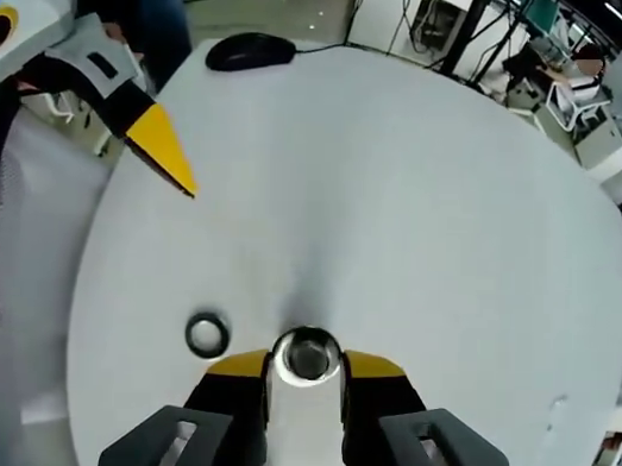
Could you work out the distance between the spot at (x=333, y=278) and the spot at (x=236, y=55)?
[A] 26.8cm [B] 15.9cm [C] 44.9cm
[A]

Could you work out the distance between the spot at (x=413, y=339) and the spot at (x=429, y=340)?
1.6cm.

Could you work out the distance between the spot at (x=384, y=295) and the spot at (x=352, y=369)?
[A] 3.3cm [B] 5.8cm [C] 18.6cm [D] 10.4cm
[D]

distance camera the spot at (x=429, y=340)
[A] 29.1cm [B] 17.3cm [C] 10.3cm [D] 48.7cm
[B]

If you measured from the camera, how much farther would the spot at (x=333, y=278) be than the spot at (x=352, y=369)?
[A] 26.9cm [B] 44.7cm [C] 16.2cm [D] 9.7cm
[D]

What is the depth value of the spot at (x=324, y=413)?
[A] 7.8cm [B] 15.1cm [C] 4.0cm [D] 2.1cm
[B]

